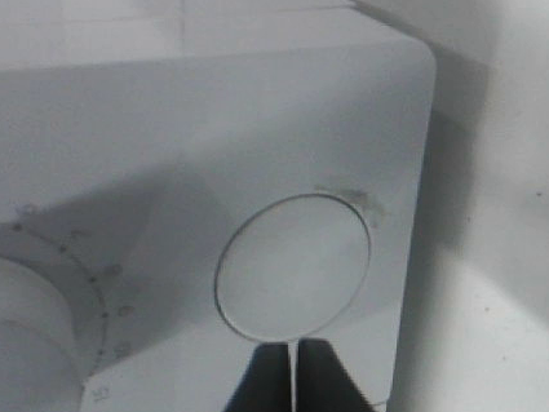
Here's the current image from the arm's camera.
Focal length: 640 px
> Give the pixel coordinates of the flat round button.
(x=292, y=257)
